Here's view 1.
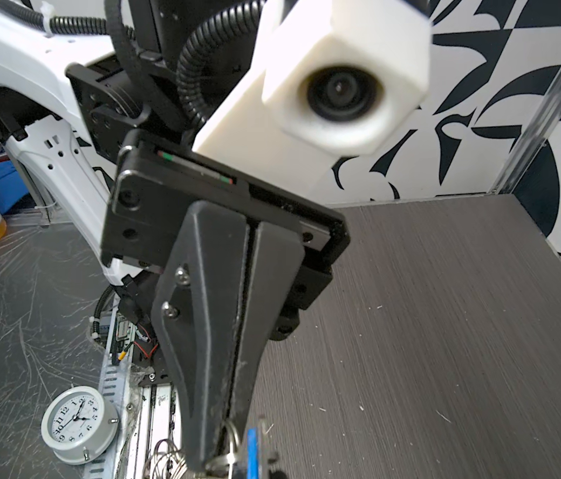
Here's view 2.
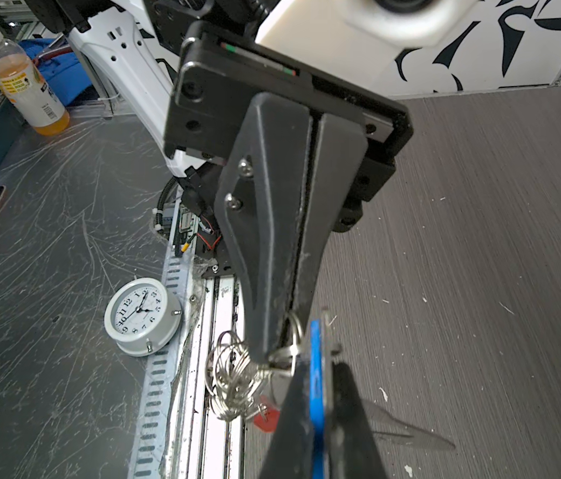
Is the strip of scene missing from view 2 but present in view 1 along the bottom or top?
top
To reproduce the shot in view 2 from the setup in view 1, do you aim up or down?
down
